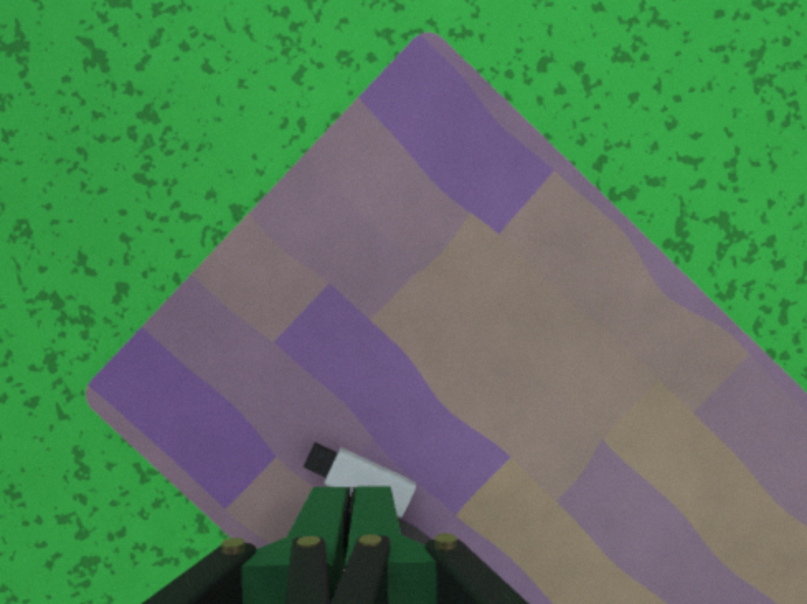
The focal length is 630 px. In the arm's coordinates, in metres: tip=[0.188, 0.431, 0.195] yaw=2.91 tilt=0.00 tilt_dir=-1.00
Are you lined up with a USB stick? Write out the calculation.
USB stick: pixel (358, 474)
Where the gripper would land: (366, 412)
Gap right in the image: about -0.003 m
Gap up in the image: about -0.027 m
Image right, in the arm's axes = (cos(yaw), sin(yaw)) = (cos(2.91), sin(2.91)) = (-0.973, 0.230)
Image up, in the arm's axes = (-sin(yaw), cos(yaw)) = (-0.230, -0.973)
Move = gap right * image right + gap up * image up = -0.003 * (-0.973, 0.230) + (-0.027) * (-0.230, -0.973) = (0.009, 0.026) m
New position = tip + move = (0.188, 0.431) + (0.009, 0.026) = (0.197, 0.457) m
Length of the move = sqrt(0.009^2 + 0.026^2) = 0.028 m
Lined up (within 0.02 m)? 0.028 >= 0.02, so no
